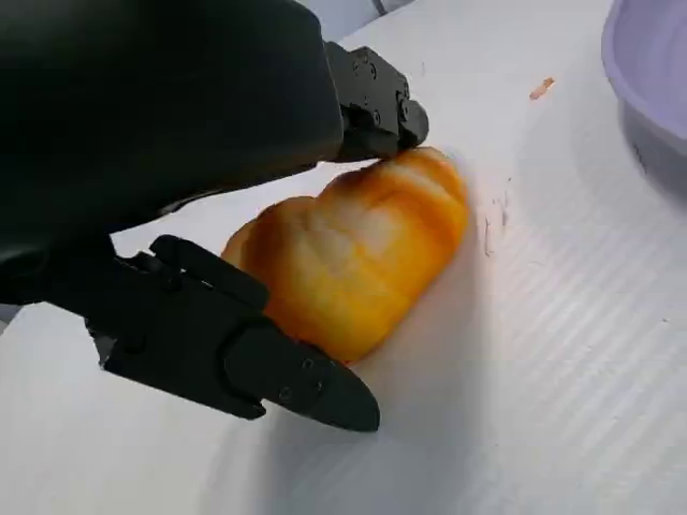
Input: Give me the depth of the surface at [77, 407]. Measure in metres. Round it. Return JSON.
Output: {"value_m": 0.27}
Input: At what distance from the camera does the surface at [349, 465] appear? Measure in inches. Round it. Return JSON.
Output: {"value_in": 5}
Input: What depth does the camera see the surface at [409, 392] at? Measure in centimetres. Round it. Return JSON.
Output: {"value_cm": 13}
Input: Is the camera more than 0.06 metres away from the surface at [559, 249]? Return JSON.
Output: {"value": true}
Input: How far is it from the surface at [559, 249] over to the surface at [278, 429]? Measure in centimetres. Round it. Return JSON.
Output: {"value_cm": 12}
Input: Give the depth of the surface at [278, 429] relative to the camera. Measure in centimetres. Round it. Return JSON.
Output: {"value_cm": 16}
